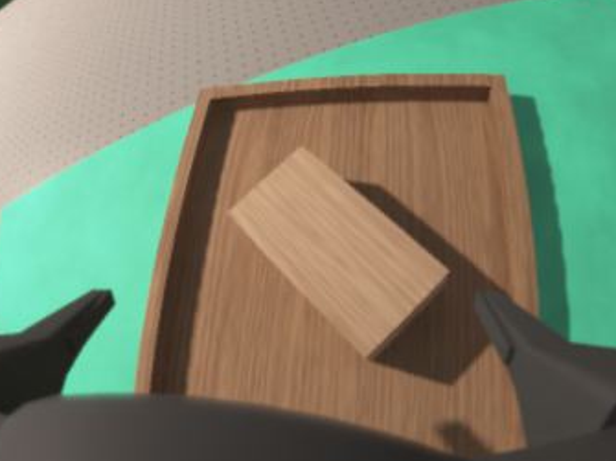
How much should the hand move in the plane normal to the approach direction to point right at the tray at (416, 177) in cm? A rough figure will do. -> 5 centimeters right, then 0 centimeters up
Vertical misalignment, gripper frame, to the spot at (124, 32): how much and which way in cm? A rough figure will do. -> 9 centimeters up
How much should the hand move up or down, in its own frame, to line up with the spot at (26, 57) in cm? A rough figure will do. -> 9 centimeters up
How far forward, along the gripper's axis, is the tray from the tips of the jaws in cm? A rough figure will do. -> 9 centimeters
Which side would I find the block on relative to my fingers, left or right? -> right
The spot at (26, 57): left or right of the hand? -> left
I need the distance between the fingertips and the spot at (455, 232). Use cm. A rough figure will do. -> 9 centimeters
Need depth of the block from the camera. Use cm. A rough figure will do. -> 14 centimeters
